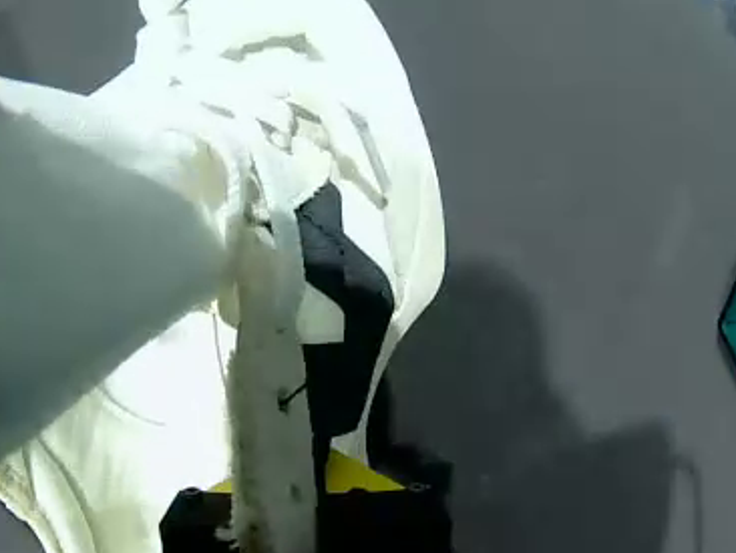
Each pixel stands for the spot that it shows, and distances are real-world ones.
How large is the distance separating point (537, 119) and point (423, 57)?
3.34 inches

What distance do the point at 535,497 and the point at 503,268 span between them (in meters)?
0.13

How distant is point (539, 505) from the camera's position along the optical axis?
0.21m

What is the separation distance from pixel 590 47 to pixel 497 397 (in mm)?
273

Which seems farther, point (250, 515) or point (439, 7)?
point (439, 7)

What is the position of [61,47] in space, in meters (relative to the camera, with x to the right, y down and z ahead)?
(-0.243, -0.198, 0.248)

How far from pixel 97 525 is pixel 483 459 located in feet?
0.75

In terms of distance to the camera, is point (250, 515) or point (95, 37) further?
point (95, 37)

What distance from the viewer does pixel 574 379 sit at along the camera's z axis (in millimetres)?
224

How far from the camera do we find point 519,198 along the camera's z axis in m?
0.24

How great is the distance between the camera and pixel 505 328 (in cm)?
22.7

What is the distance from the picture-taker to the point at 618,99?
262 millimetres

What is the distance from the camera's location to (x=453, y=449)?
0.21 metres

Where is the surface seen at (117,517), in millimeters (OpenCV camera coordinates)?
(-137, 138, 183)

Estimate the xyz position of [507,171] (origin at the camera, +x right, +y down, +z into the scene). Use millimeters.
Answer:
(86, -63, 243)

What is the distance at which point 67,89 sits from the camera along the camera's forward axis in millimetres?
240

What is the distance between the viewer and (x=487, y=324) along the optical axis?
8.91 inches

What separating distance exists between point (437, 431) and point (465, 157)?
15.5cm

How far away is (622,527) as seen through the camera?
8.19 inches

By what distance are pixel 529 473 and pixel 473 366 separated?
0.07 m

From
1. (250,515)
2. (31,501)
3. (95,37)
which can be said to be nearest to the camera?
(250,515)

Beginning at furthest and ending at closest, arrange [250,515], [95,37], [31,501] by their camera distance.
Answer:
[95,37]
[31,501]
[250,515]

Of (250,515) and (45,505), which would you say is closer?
(250,515)
